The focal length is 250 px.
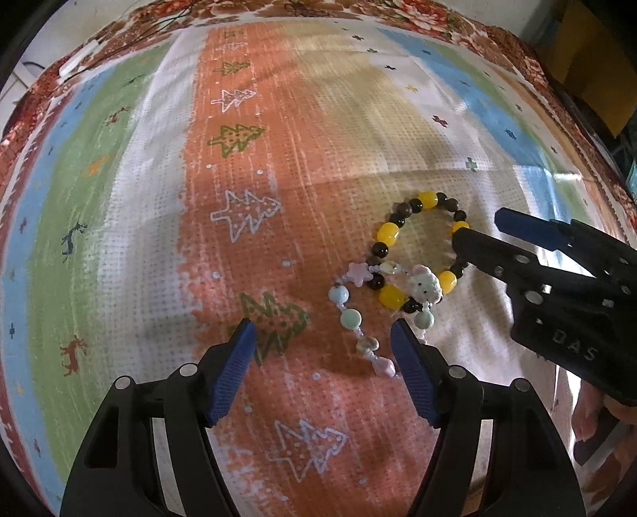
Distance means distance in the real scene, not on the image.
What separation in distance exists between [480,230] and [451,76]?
0.976 feet

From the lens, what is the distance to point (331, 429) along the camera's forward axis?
0.103 m

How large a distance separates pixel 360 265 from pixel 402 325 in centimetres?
4.1

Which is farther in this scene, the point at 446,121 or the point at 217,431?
the point at 446,121

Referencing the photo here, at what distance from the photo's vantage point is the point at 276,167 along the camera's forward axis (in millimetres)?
151

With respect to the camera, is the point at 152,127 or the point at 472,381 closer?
the point at 472,381

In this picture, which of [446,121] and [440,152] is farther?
[446,121]

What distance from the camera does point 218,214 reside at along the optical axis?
134 mm

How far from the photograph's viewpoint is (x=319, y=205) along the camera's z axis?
14.5 cm

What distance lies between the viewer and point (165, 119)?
0.520 feet

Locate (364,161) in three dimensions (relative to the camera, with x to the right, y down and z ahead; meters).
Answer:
(0.029, -0.071, 0.160)

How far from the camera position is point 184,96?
17.1 cm

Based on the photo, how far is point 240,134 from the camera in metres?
0.158

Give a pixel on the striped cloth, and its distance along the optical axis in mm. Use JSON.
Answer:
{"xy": [278, 158], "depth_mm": 154}

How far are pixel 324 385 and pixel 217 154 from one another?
0.162 m

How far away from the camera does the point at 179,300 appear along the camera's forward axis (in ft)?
0.373

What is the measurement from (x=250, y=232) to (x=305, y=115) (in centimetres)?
11.1

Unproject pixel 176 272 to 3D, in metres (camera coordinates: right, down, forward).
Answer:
(-0.081, 0.005, 0.118)

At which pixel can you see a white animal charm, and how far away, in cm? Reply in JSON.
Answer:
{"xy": [426, 284], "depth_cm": 12.1}
